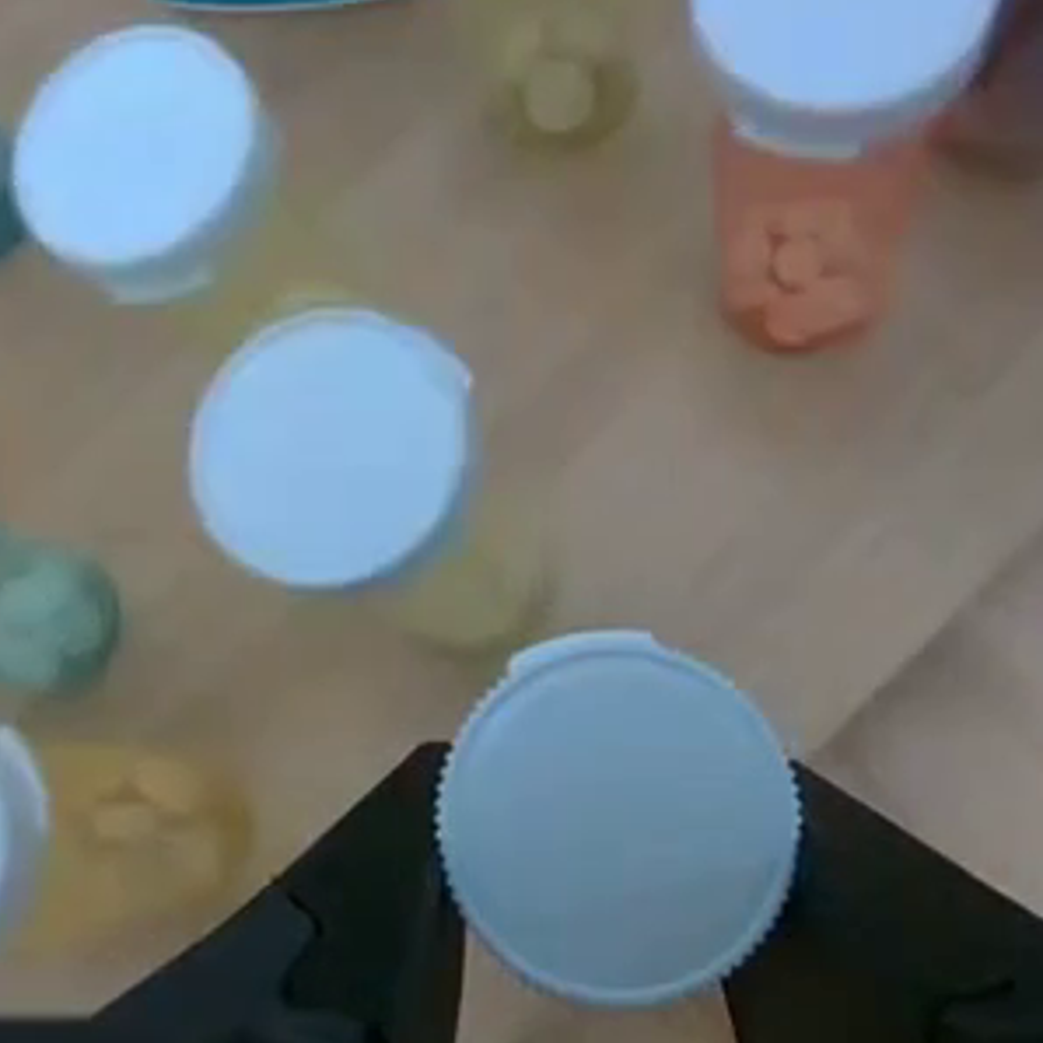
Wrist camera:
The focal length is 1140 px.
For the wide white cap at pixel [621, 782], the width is 3 centimetres.
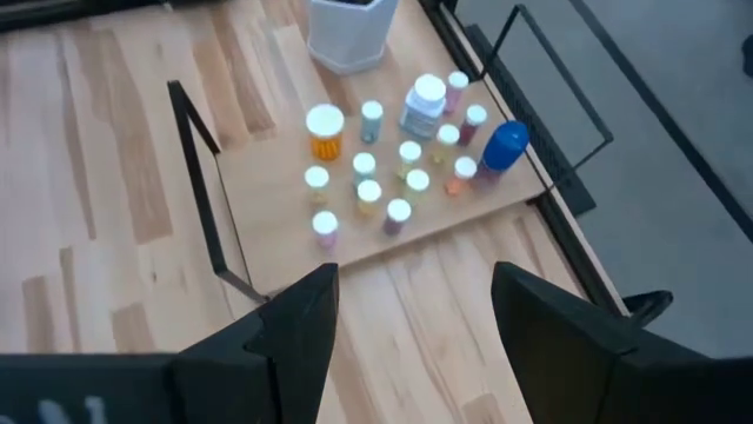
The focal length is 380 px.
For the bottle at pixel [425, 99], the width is 5 centimetres.
